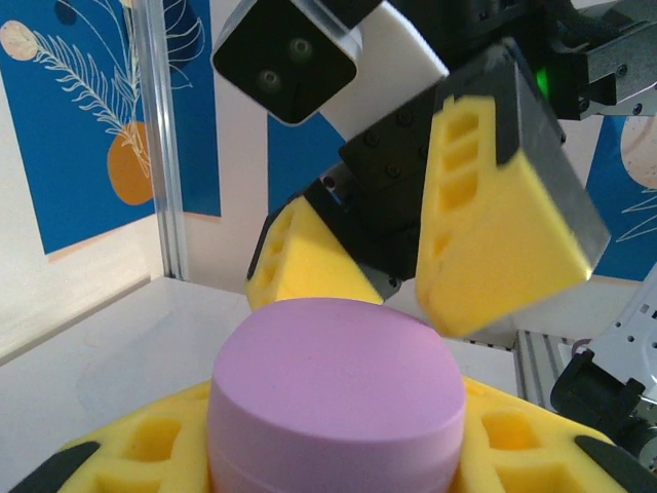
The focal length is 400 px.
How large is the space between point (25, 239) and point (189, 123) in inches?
14.08

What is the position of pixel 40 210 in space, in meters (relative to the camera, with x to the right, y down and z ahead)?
(-0.448, -0.053, 0.620)

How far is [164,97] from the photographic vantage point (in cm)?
78.9

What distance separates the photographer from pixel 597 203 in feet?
2.017

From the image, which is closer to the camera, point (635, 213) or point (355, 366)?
point (355, 366)

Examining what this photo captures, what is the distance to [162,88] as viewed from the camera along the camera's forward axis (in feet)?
2.564

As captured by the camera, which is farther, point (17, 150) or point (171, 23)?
point (171, 23)

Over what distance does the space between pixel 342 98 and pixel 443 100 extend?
48mm

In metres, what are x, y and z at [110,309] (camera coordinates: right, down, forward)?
(-0.398, 0.118, 0.727)

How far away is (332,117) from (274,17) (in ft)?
0.156

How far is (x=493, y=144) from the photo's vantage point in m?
0.093

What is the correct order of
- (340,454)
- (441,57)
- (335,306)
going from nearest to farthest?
(340,454) < (335,306) < (441,57)

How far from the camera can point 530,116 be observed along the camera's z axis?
0.096m

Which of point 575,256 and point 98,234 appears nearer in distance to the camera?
point 575,256

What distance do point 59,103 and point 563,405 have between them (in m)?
0.784

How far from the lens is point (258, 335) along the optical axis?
0.069 m

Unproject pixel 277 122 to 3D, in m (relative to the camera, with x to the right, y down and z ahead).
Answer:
(-0.096, -0.224, 0.744)

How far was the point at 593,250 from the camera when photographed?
0.094 metres

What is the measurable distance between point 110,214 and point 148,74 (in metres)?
0.275

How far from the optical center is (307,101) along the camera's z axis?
5.83 inches

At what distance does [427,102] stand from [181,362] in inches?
22.50

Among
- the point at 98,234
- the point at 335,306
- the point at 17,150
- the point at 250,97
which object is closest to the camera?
the point at 335,306

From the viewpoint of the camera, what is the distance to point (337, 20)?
0.130m
